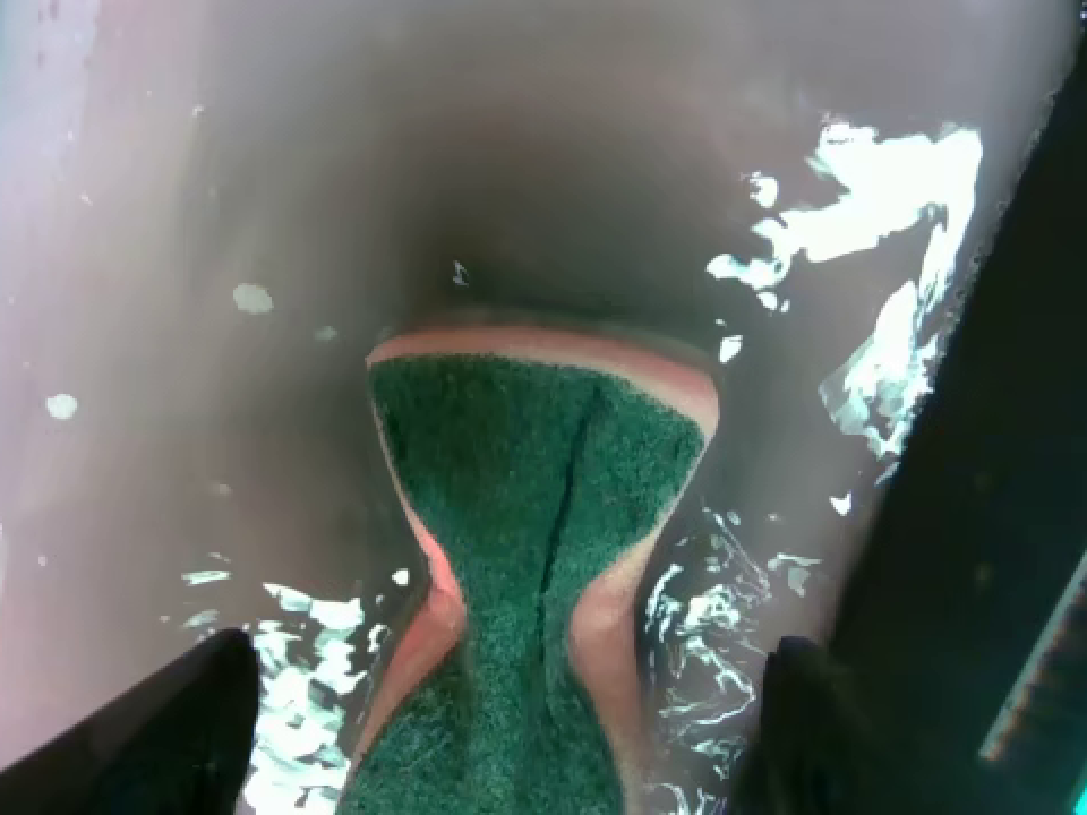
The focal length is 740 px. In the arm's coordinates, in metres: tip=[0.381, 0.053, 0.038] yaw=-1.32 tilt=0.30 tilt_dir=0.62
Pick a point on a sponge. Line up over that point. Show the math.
Sponge: at (544, 521)
Going straight down, the gripper lands at: (507, 659)
Offset right in the picture ≈ 0.004 m
Offset up in the picture ≈ 0.019 m
Picture right, in the arm's axes = (cos(yaw), sin(yaw)) = (cos(-1.32), sin(-1.32)) = (0.248, -0.969)
Picture up, in the arm's axes = (-sin(yaw), cos(yaw)) = (0.969, 0.248)
Move = offset right × picture right + offset up × picture up = 0.004 × (0.248, -0.969) + 0.019 × (0.969, 0.248) = (0.019, 0.001) m
Goal = tip + move = (0.381, 0.053) + (0.019, 0.001) = (0.400, 0.054) m
Length of the move = √(0.019² + 0.001²) = 0.019 m
Lined up already (within 0.02 m)? 0.019 < 0.02, so yes
